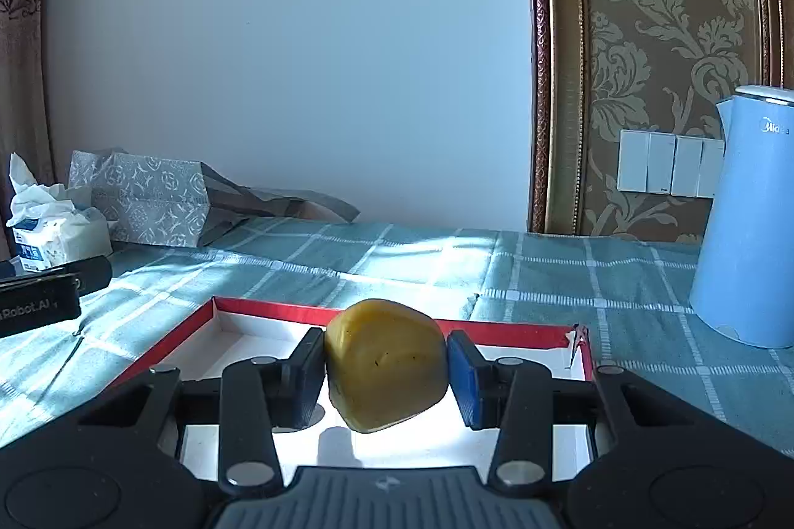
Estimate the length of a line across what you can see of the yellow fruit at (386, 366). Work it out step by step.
Actual span ≈ 3.7 cm
Opposite edges: (379, 299), (393, 425)
Apparent span = √((393 − 379)² + (425 − 299)²) = 127 px
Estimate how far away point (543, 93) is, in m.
0.596
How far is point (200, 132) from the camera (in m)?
0.890
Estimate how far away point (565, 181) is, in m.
0.630
